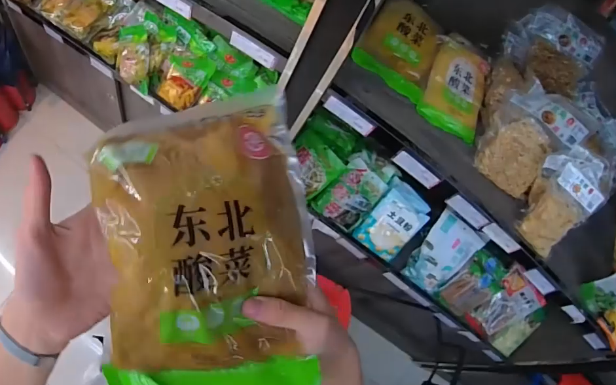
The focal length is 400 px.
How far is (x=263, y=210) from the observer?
0.979 ft

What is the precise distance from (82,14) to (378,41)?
975mm

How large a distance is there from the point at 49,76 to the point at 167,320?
172.2 centimetres

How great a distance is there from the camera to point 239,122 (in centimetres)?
32.0

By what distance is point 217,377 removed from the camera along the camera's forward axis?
0.312m

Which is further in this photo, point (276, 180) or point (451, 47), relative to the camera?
point (451, 47)

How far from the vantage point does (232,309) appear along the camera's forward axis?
29.8cm

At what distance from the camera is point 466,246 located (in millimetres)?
1166

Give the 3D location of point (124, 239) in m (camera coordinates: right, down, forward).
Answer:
(-0.116, 0.032, 0.238)

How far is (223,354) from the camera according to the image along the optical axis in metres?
0.296

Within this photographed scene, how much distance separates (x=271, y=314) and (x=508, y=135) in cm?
61.2

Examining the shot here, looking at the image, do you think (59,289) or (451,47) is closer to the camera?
(59,289)

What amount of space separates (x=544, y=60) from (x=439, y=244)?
0.594 meters

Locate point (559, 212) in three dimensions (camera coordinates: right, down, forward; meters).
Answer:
(0.542, 0.053, 0.728)

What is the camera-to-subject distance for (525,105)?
648 mm

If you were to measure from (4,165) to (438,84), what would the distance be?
179.4 cm

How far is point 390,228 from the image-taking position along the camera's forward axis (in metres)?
1.127

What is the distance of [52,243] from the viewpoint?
0.815 ft

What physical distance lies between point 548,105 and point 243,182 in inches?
23.97

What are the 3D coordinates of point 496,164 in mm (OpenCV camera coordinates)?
(382, -47, 742)
